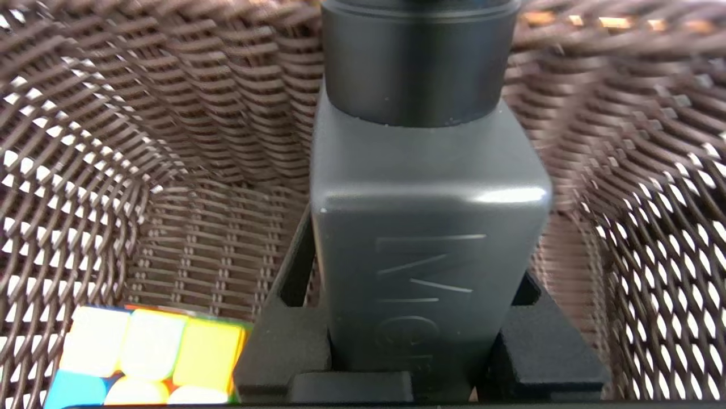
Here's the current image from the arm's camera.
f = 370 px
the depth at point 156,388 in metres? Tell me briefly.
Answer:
Roughly 0.106 meters from the viewpoint.
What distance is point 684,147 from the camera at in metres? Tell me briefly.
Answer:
About 0.127 meters from the camera.
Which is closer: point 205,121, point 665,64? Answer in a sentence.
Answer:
Point 665,64 is closest.
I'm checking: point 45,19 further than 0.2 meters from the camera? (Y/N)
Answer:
N
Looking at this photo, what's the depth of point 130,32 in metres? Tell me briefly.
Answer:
Looks like 0.122 meters.
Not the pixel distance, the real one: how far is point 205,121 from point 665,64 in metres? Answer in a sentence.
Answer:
They're about 0.163 meters apart.
